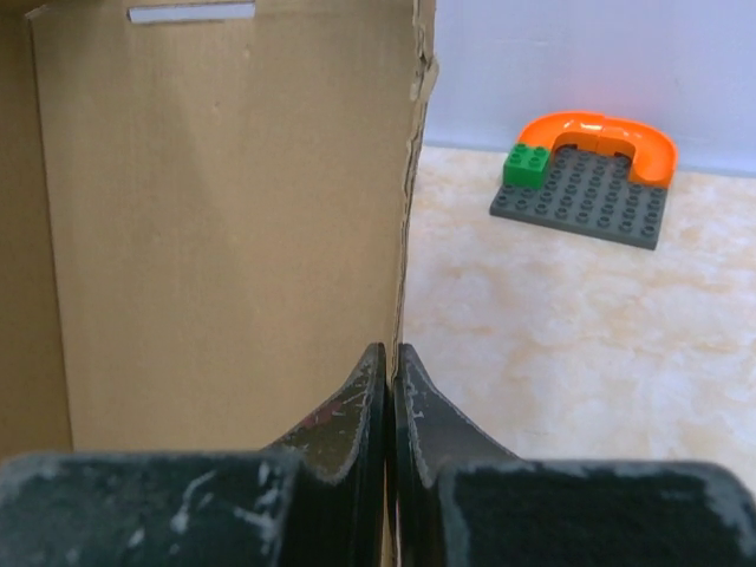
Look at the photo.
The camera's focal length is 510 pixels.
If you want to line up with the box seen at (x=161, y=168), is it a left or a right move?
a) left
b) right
a
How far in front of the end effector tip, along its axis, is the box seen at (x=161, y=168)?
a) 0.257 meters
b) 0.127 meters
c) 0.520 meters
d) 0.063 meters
d
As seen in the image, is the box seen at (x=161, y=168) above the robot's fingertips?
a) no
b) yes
b
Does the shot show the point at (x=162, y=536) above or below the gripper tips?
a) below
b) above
a
